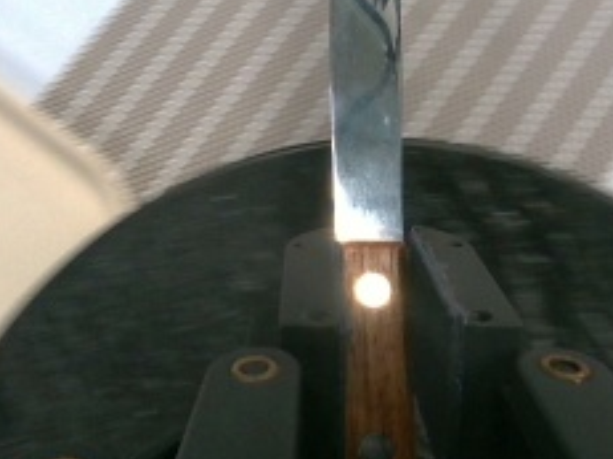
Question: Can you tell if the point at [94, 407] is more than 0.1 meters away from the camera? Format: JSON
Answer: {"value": true}

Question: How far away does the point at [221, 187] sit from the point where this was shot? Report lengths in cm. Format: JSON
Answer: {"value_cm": 14}

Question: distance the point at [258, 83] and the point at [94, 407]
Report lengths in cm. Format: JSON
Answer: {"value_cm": 10}

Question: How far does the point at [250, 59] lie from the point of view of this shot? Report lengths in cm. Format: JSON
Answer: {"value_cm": 18}

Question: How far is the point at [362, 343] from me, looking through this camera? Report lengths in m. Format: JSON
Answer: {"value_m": 0.09}

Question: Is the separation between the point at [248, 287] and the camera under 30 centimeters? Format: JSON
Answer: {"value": true}

